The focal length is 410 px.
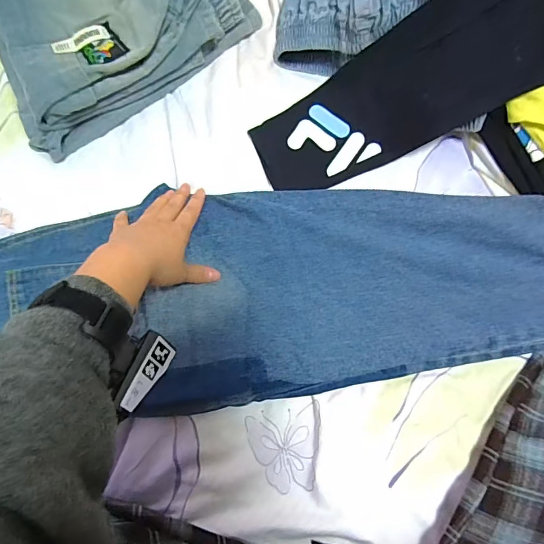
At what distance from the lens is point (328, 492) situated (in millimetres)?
406

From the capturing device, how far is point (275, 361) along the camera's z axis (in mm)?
419

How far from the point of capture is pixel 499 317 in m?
0.419

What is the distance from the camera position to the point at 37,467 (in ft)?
0.601

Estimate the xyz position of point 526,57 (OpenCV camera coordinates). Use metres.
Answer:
(0.241, -0.203, 0.415)

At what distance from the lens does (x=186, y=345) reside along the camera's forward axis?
16.64 inches

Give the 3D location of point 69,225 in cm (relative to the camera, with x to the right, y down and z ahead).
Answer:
(-22.7, -5.1, 45.8)

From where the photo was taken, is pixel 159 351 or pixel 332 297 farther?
pixel 332 297

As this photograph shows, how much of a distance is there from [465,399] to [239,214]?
1.010 ft

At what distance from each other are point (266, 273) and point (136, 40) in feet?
0.950

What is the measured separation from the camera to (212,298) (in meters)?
0.445

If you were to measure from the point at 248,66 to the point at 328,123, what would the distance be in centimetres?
12.0

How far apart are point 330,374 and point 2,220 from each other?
40.3 centimetres

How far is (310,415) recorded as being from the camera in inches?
17.00

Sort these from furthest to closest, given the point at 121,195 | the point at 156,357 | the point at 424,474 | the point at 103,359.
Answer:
the point at 121,195 > the point at 424,474 > the point at 156,357 > the point at 103,359

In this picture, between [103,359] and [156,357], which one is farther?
[156,357]

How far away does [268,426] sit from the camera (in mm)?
429

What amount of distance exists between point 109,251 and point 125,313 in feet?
0.185

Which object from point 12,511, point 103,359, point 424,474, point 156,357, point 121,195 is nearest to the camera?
point 12,511

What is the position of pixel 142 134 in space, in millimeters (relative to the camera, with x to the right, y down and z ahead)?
(-153, -161, 490)

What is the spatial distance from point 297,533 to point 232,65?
1.704ft

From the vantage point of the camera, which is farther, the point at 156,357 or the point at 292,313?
the point at 292,313

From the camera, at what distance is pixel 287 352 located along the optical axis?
424mm
